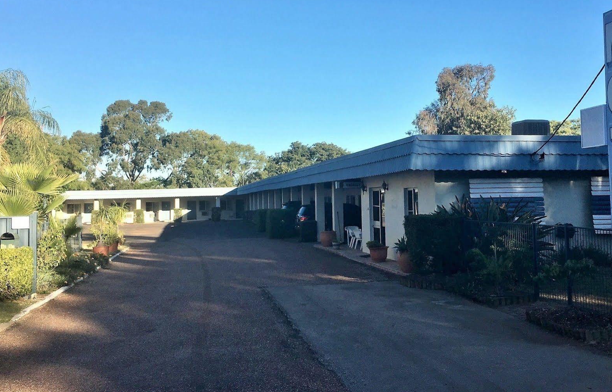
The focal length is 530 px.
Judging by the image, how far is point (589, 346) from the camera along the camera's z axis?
6643 mm

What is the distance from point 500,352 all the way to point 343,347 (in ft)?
6.54

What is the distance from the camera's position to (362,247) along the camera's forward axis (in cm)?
1865

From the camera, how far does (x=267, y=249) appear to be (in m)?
21.3

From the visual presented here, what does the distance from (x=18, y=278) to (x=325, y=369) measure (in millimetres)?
7227

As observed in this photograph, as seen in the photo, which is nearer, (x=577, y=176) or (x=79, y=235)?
(x=577, y=176)

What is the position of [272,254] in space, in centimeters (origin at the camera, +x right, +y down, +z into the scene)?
(-119, 212, 1939)

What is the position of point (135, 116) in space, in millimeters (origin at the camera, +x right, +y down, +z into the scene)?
(-22145, -10360, 70737)

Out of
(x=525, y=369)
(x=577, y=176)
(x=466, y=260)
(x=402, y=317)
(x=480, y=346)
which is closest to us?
(x=525, y=369)

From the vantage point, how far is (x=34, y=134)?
19.0m

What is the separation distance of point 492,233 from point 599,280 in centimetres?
213

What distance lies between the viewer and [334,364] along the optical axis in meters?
6.32

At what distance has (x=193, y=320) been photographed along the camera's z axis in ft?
29.2

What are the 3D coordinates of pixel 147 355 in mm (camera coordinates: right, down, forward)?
(-2017, 2043, 6952)

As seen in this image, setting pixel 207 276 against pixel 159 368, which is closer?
pixel 159 368

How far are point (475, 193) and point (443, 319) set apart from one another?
5.29 metres

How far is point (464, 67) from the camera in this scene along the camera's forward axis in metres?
42.4

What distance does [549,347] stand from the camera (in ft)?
21.9

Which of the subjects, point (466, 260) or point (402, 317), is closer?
point (402, 317)

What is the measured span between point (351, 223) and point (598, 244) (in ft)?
40.1

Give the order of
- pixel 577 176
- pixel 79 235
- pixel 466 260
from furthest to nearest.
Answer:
pixel 79 235, pixel 577 176, pixel 466 260

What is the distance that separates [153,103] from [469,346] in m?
71.0

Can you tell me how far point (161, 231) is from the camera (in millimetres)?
37894
